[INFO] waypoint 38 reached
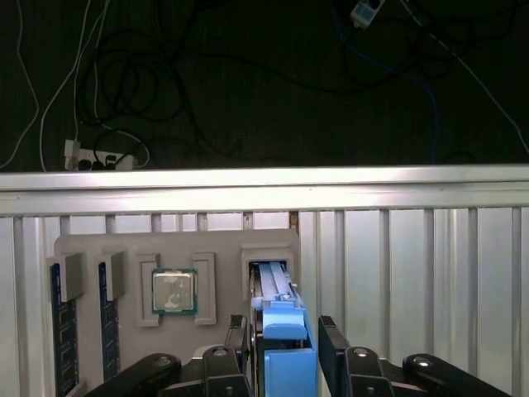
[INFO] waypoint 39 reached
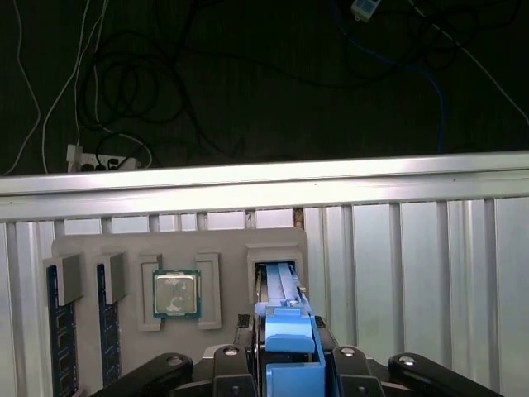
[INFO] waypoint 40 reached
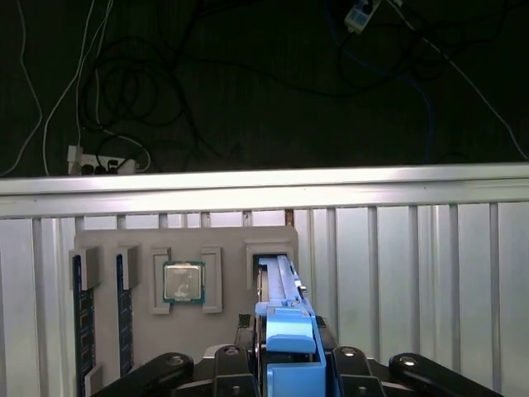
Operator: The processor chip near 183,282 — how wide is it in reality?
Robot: My estimate is 3.5 cm.
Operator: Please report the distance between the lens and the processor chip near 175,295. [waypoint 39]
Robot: About 25.1 cm.
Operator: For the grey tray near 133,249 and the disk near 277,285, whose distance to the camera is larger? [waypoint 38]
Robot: The grey tray, by depth.
